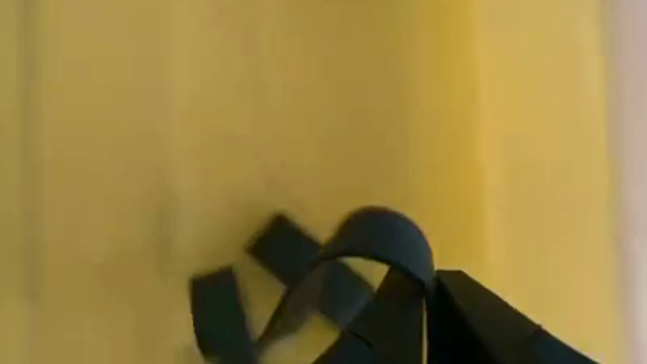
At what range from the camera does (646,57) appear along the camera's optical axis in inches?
8.70

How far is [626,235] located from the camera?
0.698 feet

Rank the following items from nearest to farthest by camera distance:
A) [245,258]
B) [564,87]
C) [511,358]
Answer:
[511,358] < [245,258] < [564,87]

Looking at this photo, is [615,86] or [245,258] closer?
[245,258]

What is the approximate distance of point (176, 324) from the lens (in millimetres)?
190

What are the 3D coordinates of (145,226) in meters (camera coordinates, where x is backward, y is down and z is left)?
(-0.192, 0.016, 0.062)

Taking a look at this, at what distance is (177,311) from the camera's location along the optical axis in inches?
7.49

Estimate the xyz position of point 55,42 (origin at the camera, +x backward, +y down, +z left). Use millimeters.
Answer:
(-194, -49, 93)

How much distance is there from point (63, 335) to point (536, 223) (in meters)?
0.181

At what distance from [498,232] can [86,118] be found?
0.524 ft

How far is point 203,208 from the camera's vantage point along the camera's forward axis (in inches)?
7.62

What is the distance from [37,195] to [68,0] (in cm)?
6.9

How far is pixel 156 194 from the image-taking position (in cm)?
19.3

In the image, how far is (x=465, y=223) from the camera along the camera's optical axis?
203mm

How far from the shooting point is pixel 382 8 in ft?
0.679

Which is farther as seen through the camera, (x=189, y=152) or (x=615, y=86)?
(x=615, y=86)

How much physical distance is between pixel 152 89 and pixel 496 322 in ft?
0.521

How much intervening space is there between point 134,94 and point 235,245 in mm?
65

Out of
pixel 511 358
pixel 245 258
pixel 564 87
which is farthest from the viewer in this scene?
pixel 564 87

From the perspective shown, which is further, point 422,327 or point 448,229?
point 448,229

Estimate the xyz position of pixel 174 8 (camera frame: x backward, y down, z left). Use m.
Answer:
(-0.198, -0.063, 0.054)

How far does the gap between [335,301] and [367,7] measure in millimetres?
115

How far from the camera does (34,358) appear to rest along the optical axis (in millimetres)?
184
